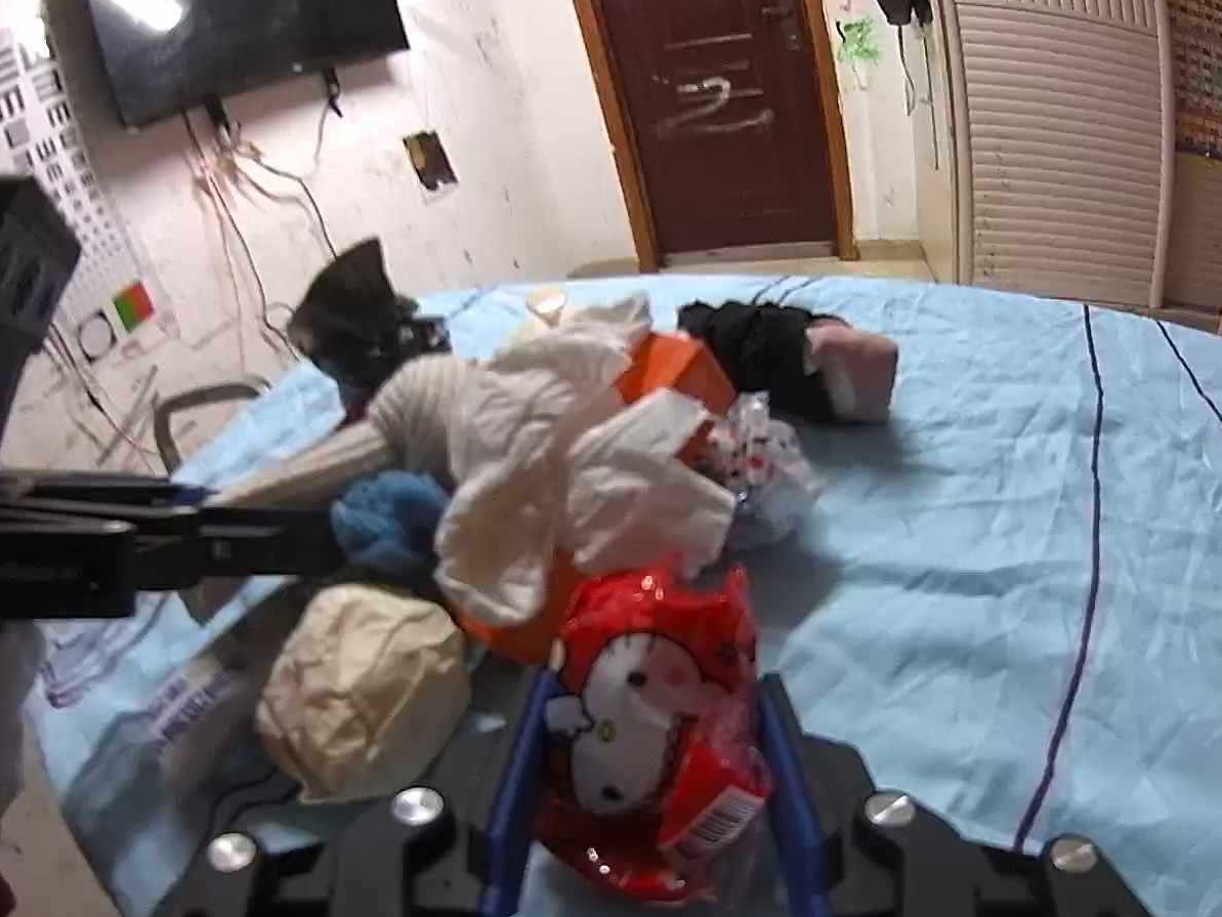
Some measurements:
Q: For my lab report, what is the width of the red Hello Kitty snack wrapper?
a. 0.035 m b. 0.065 m
A: a
Q: From where this photo was taken, how far away is the red Hello Kitty snack wrapper?
a. 0.209 m b. 0.050 m c. 0.102 m
A: c
Q: Could you tell me how far apart the red Hello Kitty snack wrapper at <654, 766> and the orange box at <666, 360> really are?
a. 0.099 m b. 0.202 m c. 0.412 m d. 0.049 m
A: a
Q: how far away is the orange box at <666, 360> from the camera in this shot
a. 0.015 m b. 0.155 m c. 0.071 m d. 0.032 m
A: b
